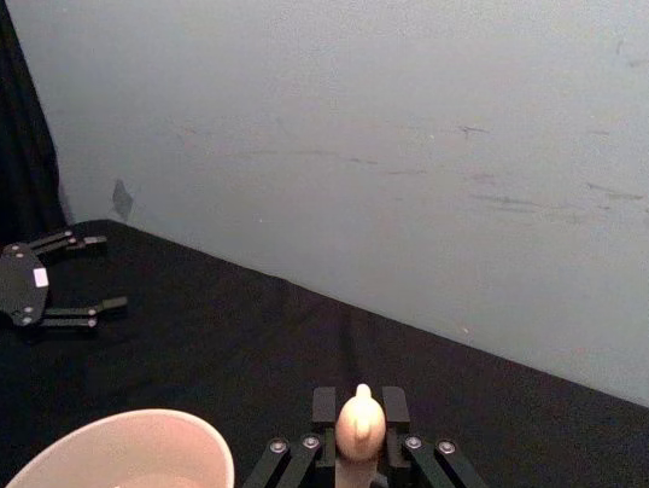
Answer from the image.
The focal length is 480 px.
The distance between the camera and the point at 99,51 comes out to 708 mm.
The camera sees the point at 621,483 at a depth of 331 mm.
From the viewpoint of this photo, the point at 554,120 is 372 mm away.
Between the point at 220,243 and the point at 246,410, the one more in the foreground is the point at 246,410.
From the viewpoint of this photo, the point at 258,170 is 595 mm away.
The camera sees the point at 381,145 at a depth of 476 mm.
